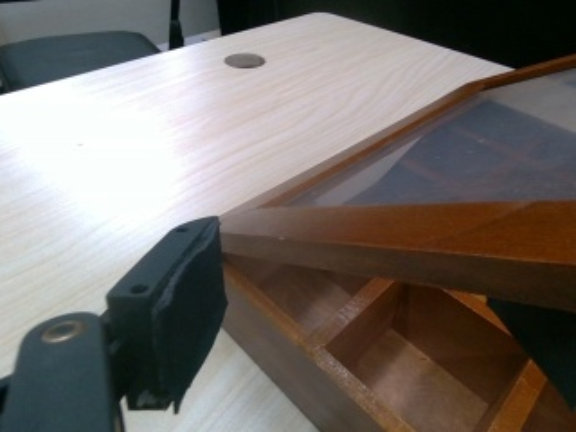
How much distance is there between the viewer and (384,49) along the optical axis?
53.0 cm

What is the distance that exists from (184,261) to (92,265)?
0.185m

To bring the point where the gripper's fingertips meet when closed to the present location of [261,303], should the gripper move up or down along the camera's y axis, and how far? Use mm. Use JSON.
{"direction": "down", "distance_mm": 27}

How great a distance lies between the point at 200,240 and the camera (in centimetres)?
8.9

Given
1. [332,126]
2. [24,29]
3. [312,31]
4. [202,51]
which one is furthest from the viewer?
[24,29]

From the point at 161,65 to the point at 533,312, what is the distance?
0.475 meters

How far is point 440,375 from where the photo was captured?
0.187m

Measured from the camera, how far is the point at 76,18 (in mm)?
1593

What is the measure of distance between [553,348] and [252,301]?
0.356 ft

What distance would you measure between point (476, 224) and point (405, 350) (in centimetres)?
14.3

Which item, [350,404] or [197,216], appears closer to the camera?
[350,404]

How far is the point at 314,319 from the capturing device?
207 millimetres

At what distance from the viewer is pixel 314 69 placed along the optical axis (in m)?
0.468

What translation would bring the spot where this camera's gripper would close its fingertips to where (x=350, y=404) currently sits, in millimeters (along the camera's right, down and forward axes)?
(3, 56, 18)

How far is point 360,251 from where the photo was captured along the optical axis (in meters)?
0.089

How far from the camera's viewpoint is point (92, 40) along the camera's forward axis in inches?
44.42

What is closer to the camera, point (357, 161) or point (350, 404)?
point (350, 404)

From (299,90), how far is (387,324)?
29.7 centimetres

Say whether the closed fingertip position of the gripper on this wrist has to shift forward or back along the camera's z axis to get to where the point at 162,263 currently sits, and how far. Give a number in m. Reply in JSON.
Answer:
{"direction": "back", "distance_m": 0.034}

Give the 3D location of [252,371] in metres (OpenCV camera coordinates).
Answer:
(-0.017, 0.075, 0.190)

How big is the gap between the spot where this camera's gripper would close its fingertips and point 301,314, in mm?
108

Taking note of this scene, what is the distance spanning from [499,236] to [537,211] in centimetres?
1.0

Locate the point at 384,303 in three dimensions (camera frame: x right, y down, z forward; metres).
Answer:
(0.044, 0.040, 0.174)

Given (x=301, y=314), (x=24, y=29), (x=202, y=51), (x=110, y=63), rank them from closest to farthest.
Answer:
(x=301, y=314) < (x=202, y=51) < (x=110, y=63) < (x=24, y=29)

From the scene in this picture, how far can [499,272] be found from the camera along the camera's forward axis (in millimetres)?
62

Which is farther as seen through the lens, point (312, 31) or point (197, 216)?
point (312, 31)

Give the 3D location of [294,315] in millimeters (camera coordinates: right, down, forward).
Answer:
(4, 53, 209)
